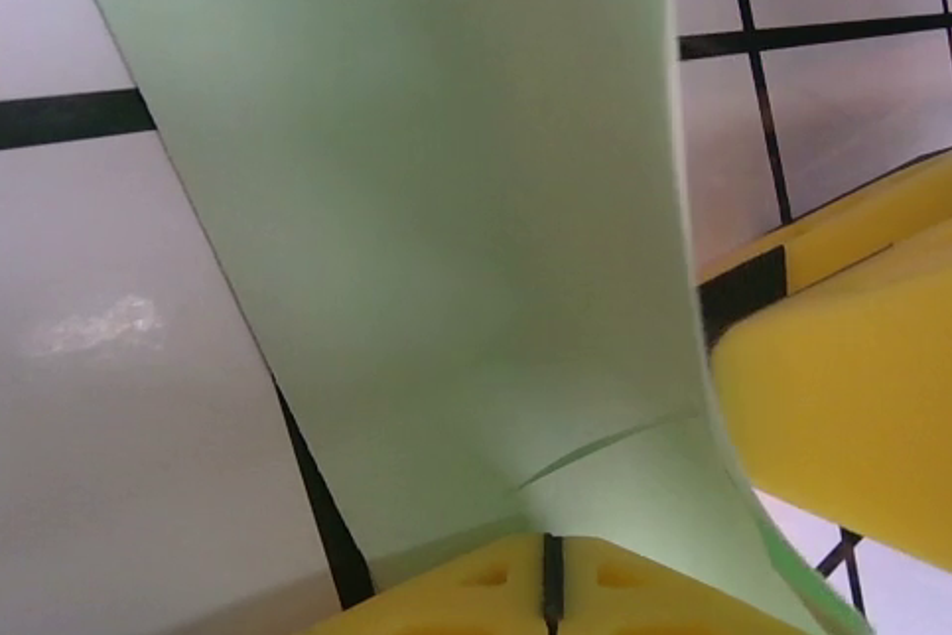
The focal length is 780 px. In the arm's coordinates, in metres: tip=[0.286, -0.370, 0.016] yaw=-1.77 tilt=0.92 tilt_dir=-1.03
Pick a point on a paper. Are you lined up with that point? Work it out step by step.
Paper: pixel (410, 170)
Going straight down, the gripper lands at: (517, 566)
Gap right in the picture: about -0.018 m
Gap up in the picture: about 0.047 m
Picture right, in the arm's axes = (cos(yaw), sin(yaw)) = (cos(-1.77), sin(-1.77)) = (-0.198, -0.980)
Picture up, in the arm's axes = (-sin(yaw), cos(yaw)) = (0.980, -0.198)
Move = gap right * picture right + gap up * picture up = -0.018 * (-0.198, -0.980) + 0.047 * (0.980, -0.198) = (0.050, 0.008) m
Target = tip + move = (0.286, -0.370) + (0.050, 0.008) = (0.336, -0.362) m
Distance to move = sqrt(0.050^2 + 0.008^2) = 0.051 m
Lined up (within 0.02 m)? 0.051 >= 0.02, so no
